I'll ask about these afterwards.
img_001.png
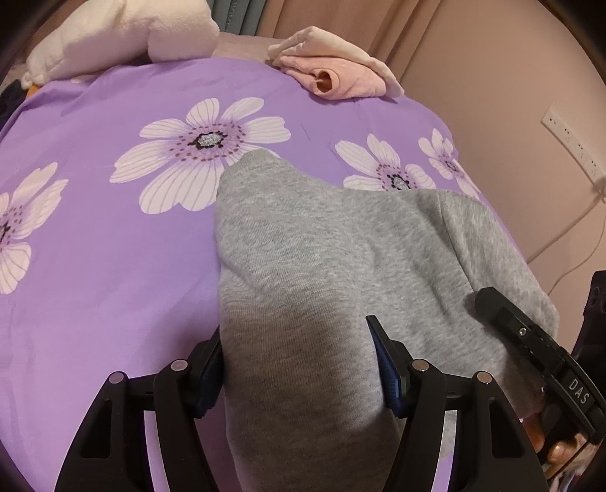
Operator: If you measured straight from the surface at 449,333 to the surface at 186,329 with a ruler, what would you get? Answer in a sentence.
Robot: I get 17.6 centimetres.
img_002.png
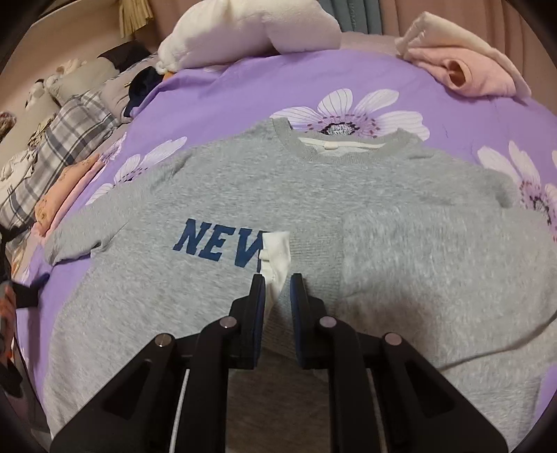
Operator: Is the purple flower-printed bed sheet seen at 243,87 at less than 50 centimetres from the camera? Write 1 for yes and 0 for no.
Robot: 1
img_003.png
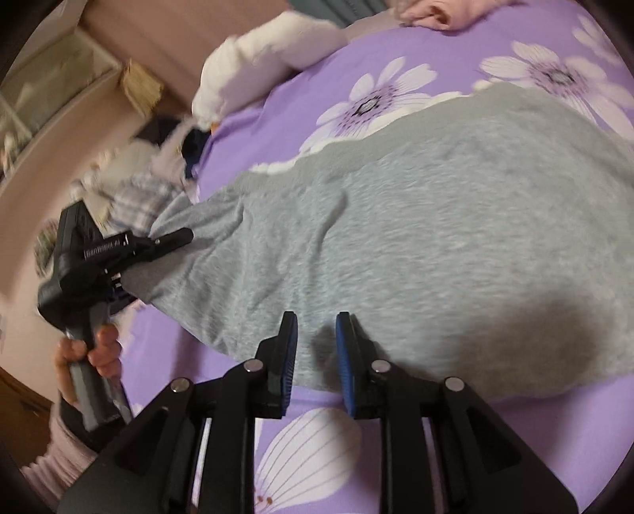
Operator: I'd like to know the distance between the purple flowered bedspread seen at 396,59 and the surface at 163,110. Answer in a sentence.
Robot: My estimate is 178.3 centimetres.
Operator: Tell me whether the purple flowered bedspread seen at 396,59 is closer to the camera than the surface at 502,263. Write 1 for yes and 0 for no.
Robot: 0
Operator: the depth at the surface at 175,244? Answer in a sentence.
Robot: The camera is 21.0 centimetres from the surface at 175,244.
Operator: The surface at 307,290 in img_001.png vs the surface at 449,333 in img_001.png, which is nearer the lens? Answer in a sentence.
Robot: That's the surface at 307,290 in img_001.png.
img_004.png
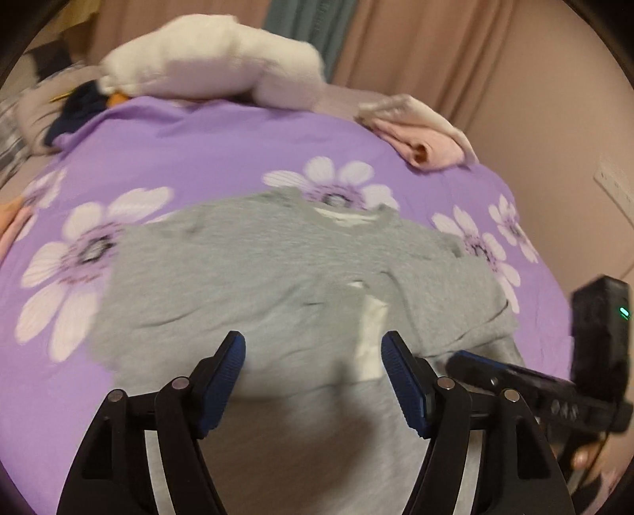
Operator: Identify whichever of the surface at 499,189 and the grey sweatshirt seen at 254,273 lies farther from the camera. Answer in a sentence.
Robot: The surface at 499,189 sits farther back.
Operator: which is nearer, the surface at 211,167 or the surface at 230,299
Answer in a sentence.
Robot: The surface at 230,299 is in front.
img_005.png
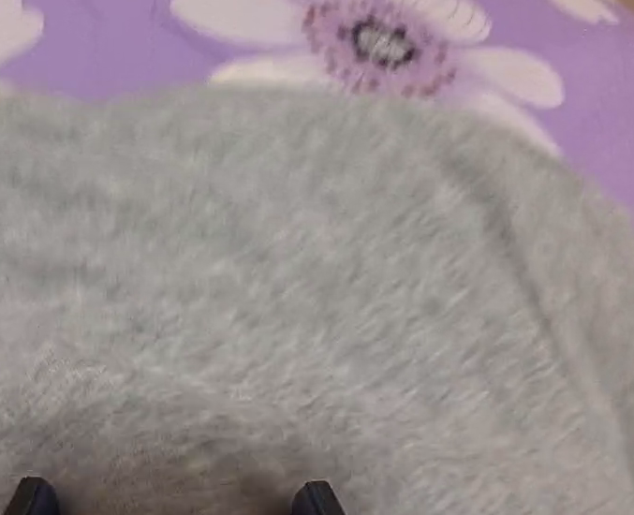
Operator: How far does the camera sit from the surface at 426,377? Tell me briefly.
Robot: Around 15.0 centimetres.
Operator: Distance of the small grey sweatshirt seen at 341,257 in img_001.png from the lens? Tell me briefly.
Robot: Close to 11.7 centimetres.
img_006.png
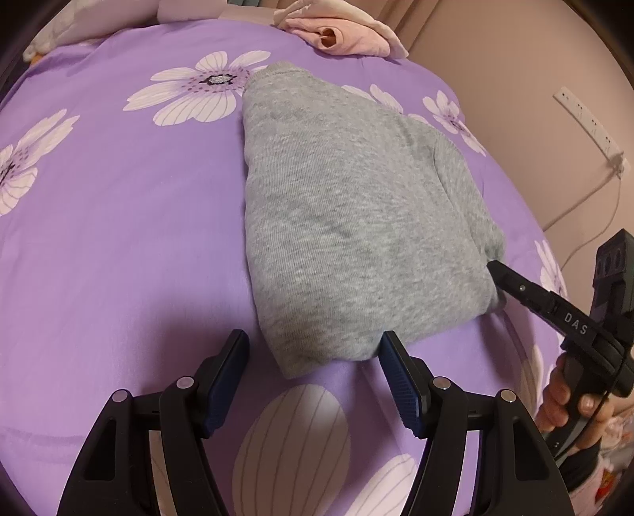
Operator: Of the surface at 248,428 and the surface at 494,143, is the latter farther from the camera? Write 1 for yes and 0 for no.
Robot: 1
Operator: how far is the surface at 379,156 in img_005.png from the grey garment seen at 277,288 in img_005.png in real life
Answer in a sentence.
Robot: They're about 5.7 centimetres apart.
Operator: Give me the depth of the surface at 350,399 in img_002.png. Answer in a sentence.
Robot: The surface at 350,399 in img_002.png sits about 4.2 centimetres away.
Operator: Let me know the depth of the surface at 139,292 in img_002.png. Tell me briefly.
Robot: Maybe 14.8 centimetres.
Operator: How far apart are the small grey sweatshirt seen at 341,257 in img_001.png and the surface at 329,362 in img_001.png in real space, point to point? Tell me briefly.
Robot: Roughly 5.4 centimetres in a straight line.
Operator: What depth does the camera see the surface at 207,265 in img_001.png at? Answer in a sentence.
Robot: I'd say 17.2 centimetres.
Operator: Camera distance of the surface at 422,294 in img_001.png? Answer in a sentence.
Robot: It's about 14.8 centimetres away.
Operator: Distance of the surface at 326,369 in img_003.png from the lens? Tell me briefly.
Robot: Looks like 12.5 centimetres.
